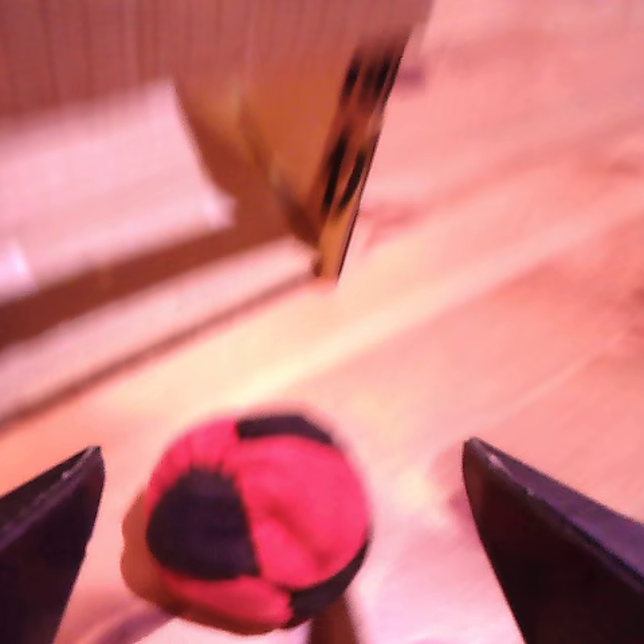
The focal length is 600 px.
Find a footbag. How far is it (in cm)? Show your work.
Location: (251, 525)
Edge pixels: (147, 528), (369, 515)
Span in pixels = sqrt((369 - 147)**2 + (528 - 515)**2) = 222 px
Physical span ~ 5.7 cm
Depth = focal length * physical span / span in pixels = 600 * 5.7 / 222 = 15.4 cm
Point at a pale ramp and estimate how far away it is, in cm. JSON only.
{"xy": [54, 201], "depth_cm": 21.2}
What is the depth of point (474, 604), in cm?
17.3
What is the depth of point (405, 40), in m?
0.18
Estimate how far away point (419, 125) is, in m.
0.34
